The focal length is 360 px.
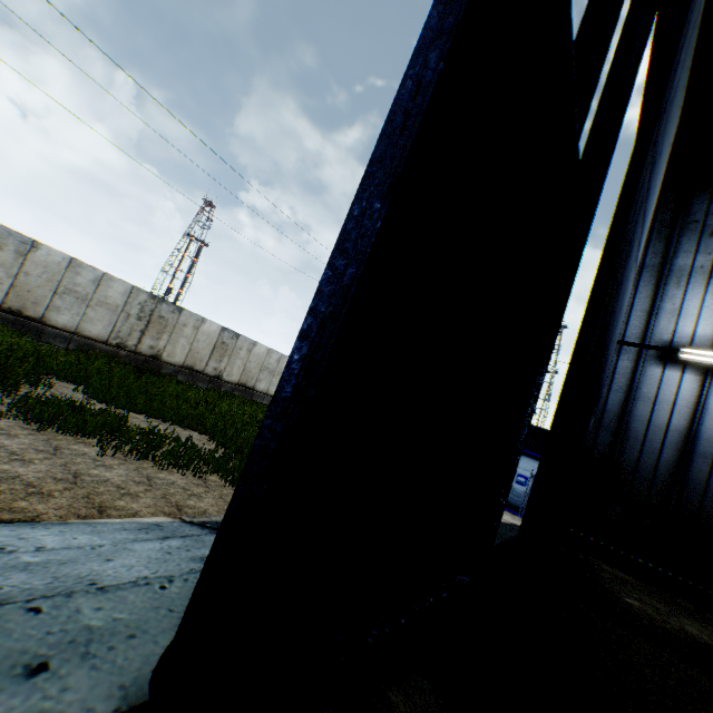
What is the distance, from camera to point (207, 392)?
55.0 feet

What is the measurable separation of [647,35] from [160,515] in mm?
10718

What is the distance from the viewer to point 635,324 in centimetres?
1043

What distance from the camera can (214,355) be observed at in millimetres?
20219

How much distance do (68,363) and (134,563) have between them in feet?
33.8

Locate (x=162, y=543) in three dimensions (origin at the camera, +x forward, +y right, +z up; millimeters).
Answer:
(3303, -1801, -1729)

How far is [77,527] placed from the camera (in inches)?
140

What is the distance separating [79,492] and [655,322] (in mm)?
13544

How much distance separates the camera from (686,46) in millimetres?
5387

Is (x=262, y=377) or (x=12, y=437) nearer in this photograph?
(x=12, y=437)

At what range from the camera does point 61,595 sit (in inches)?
77.4

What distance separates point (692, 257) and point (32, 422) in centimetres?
1576

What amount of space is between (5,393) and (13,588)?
6817mm

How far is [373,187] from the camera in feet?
5.37

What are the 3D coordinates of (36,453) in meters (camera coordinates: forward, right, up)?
(5.04, -4.53, -1.38)

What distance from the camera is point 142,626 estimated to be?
196 centimetres

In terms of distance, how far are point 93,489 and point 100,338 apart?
45.5 ft

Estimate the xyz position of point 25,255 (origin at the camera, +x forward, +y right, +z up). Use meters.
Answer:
(13.37, -12.43, 3.78)

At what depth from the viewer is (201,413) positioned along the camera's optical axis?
38.8ft

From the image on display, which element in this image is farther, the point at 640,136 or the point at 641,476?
the point at 641,476

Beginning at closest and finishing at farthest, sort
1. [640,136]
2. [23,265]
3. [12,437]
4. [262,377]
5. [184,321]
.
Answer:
[12,437], [640,136], [23,265], [184,321], [262,377]

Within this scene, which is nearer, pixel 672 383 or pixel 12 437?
pixel 12 437

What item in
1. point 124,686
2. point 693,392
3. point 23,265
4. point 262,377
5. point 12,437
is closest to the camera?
point 124,686
